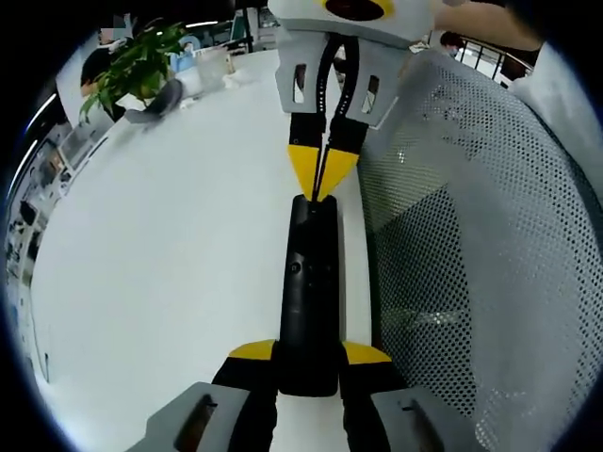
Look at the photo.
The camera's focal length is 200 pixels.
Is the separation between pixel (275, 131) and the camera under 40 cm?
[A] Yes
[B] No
[A]
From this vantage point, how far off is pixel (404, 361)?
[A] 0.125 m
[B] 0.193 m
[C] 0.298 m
[A]
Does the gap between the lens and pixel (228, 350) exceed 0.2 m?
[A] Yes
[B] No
[B]
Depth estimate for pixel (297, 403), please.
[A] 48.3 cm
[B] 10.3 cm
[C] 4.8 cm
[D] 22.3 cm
[B]
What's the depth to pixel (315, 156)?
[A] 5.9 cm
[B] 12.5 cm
[B]
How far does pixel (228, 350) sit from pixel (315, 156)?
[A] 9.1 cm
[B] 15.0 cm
[B]
